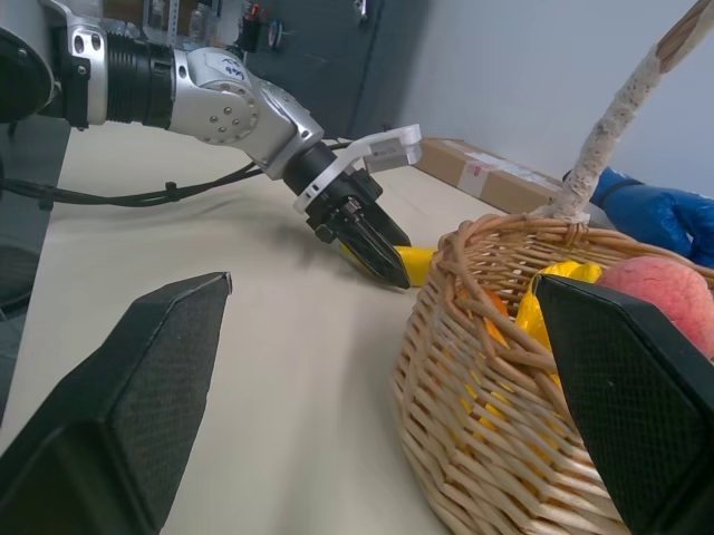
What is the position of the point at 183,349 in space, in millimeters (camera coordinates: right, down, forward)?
(-28, 14, 74)

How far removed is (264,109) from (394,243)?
0.485ft

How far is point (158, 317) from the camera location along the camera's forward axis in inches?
2.65

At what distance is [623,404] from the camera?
2.72 inches

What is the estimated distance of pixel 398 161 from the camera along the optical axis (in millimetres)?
355

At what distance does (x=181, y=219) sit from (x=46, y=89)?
155mm

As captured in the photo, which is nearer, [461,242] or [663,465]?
[663,465]

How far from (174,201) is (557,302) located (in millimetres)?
365

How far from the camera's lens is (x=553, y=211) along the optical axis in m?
0.30

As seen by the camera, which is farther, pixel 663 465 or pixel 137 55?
pixel 137 55

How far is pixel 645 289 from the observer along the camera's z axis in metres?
0.23

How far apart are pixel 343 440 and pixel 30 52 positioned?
0.26 m

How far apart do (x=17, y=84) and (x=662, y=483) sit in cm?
30.8

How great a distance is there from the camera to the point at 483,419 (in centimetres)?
17.0

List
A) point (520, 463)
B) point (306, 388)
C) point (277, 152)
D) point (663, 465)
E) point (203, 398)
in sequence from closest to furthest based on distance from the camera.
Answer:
1. point (663, 465)
2. point (203, 398)
3. point (520, 463)
4. point (306, 388)
5. point (277, 152)

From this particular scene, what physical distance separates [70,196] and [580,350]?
1.195 feet

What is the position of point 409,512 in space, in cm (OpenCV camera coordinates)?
(2.6, 11.0, 19.5)

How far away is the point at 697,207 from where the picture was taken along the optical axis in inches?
20.09

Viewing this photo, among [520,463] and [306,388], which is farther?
[306,388]

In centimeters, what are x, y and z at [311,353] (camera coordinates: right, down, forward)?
(-2.5, 5.6, 28.0)

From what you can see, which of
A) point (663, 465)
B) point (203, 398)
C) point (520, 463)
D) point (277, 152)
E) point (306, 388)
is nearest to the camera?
point (663, 465)

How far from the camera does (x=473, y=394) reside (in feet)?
0.56

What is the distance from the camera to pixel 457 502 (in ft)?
0.59
